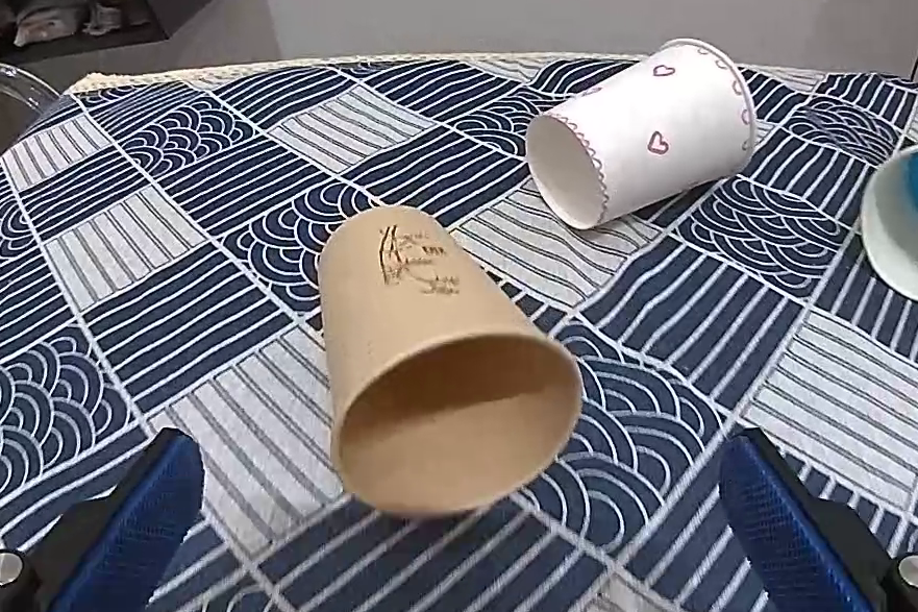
Operator: A person facing the same way as the camera: which side of the brown paper cup at (456, 401) is the heart-print cup at (670, 123) on for them, left or right?
Robot: right
Operator: If you cropped inward from the left edge of this photo, which would be cut off first, the brown paper cup at (456, 401) or the heart-print cup at (670, 123)?
Robot: the brown paper cup
